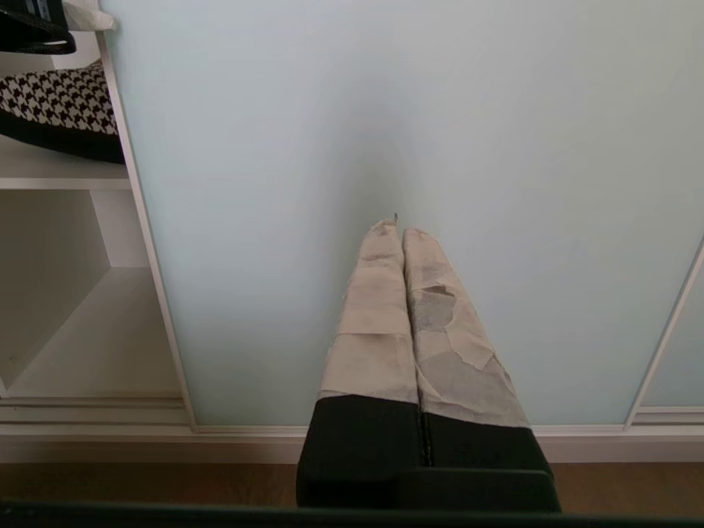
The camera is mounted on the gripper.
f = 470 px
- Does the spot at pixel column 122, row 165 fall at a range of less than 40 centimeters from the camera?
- No
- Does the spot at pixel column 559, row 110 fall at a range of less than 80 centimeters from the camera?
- Yes
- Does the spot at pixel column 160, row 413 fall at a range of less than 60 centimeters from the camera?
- No
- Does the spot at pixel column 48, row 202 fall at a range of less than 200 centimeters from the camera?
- Yes
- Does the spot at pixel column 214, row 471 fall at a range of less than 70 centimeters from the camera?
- No
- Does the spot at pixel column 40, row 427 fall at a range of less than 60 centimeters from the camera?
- No
